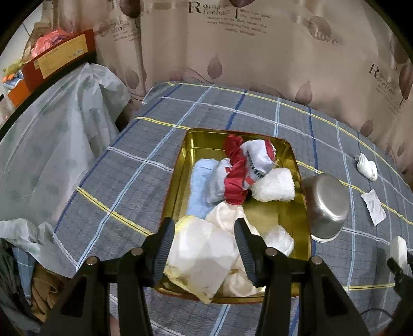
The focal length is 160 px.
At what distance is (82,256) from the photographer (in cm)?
16.6

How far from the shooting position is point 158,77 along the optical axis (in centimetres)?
43.7

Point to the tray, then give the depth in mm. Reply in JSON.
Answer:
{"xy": [181, 178], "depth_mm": 217}

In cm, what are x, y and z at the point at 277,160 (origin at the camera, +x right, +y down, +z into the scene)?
(13.5, -3.2, 26.7)

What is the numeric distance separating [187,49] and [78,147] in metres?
0.560

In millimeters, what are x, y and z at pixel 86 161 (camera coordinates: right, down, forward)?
(-501, -70, 538)

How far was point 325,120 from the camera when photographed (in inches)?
13.83

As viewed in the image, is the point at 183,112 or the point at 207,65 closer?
the point at 183,112

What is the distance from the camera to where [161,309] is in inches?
5.43

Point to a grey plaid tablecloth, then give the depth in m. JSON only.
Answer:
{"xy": [144, 165], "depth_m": 0.266}

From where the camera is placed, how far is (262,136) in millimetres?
239

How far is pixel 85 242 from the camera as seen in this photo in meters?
0.180

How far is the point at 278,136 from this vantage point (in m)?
0.310

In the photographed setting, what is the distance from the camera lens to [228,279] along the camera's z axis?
13.0 centimetres

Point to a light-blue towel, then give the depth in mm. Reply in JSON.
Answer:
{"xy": [200, 181], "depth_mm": 212}

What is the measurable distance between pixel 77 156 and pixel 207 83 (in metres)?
0.593

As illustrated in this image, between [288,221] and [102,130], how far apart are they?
0.792 metres

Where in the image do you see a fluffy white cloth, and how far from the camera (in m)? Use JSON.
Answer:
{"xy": [275, 184], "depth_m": 0.193}

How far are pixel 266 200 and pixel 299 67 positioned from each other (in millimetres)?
395

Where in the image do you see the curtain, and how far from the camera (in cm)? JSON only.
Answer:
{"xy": [258, 59], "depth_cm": 33.3}

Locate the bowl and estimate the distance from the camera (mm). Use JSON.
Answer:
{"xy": [327, 204], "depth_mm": 177}

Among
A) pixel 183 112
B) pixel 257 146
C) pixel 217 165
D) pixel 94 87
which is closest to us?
pixel 257 146

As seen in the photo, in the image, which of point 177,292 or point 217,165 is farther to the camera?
point 217,165
